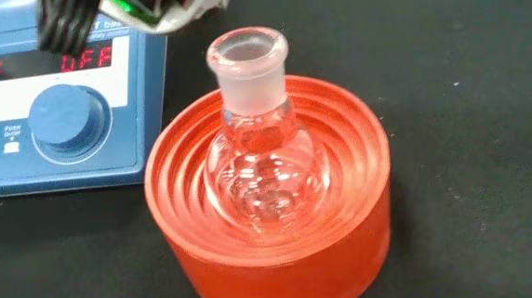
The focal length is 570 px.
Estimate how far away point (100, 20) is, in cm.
29.3
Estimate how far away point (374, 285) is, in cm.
22.6
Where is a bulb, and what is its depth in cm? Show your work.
Position in the image: (266, 168)
Opposite edges: (266, 29), (266, 230)
Size in pixels = 230 − 29 = 201 px
Actual size ≈ 7.4 cm
Depth = focal length × actual size ÷ size in pixels = 570 × 7.4 ÷ 201 = 21.0 cm
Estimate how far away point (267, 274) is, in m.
0.19
